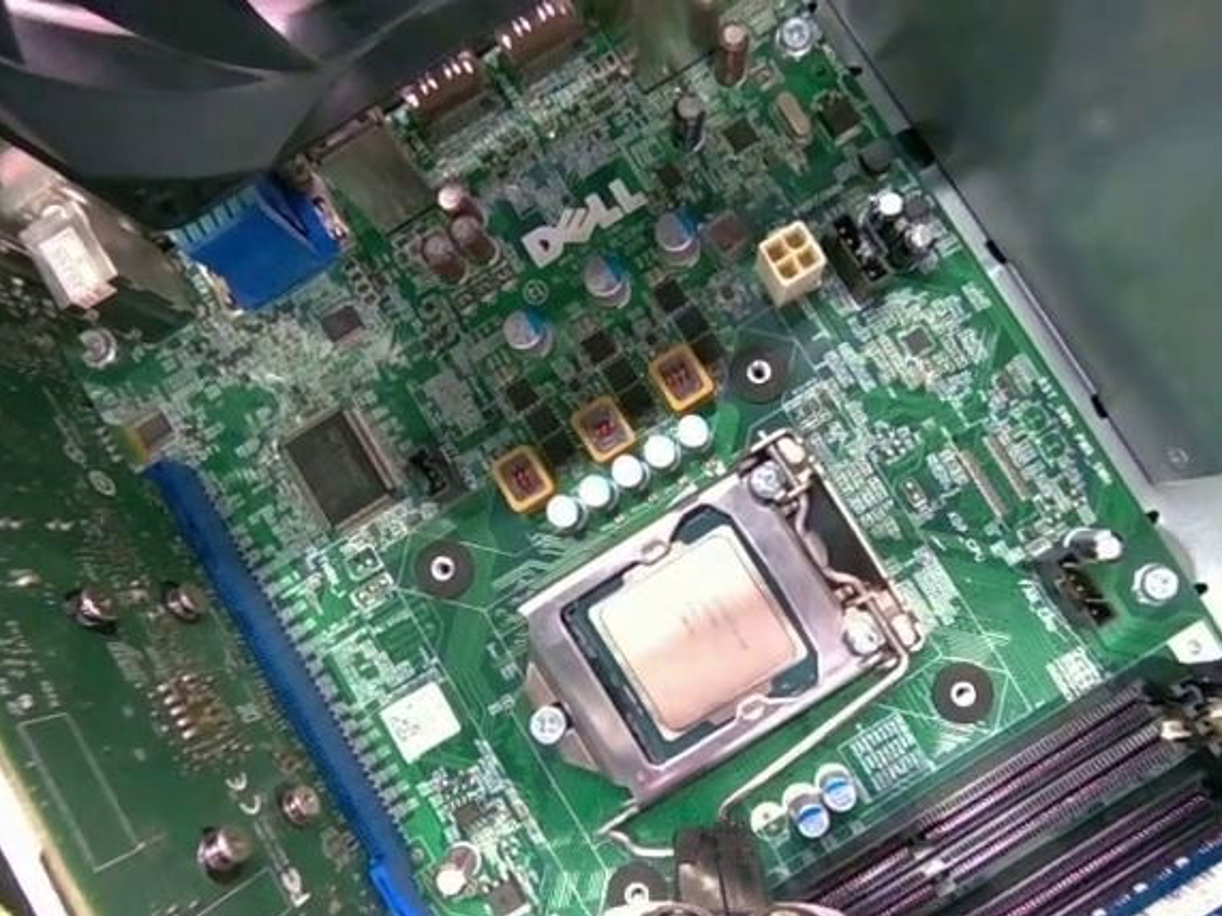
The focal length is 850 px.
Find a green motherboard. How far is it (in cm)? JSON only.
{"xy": [957, 459], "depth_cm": 16.7}
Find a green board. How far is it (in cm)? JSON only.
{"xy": [891, 411], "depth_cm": 16.8}
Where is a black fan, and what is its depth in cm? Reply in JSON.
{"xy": [159, 101], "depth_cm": 10.9}
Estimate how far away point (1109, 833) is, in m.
0.154
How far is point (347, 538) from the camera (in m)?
0.171
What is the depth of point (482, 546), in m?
0.170
